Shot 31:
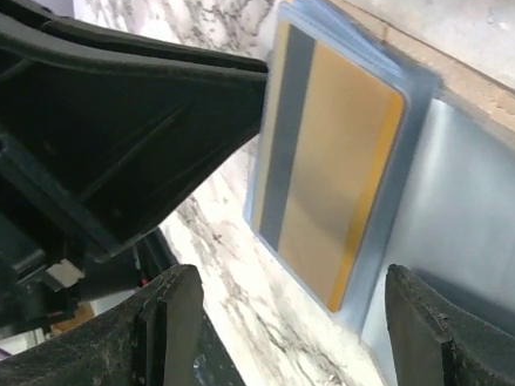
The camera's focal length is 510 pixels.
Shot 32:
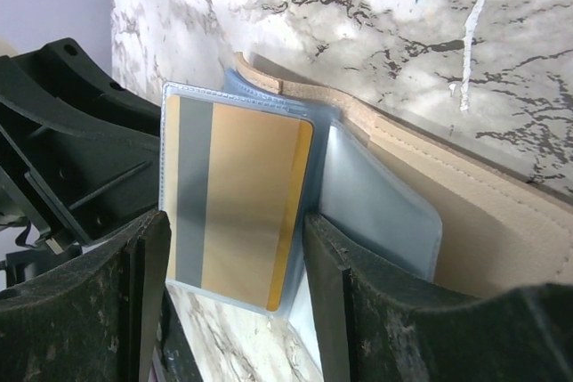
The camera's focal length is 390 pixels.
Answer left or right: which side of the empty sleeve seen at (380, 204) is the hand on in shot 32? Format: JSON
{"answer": "left"}
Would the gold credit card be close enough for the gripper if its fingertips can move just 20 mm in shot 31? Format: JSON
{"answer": false}
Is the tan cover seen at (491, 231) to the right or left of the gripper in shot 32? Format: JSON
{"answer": "right"}
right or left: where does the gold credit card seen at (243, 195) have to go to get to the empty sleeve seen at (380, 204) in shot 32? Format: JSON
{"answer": "right"}
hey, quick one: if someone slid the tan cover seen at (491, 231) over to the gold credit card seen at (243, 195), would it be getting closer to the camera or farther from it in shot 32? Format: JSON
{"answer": "farther"}
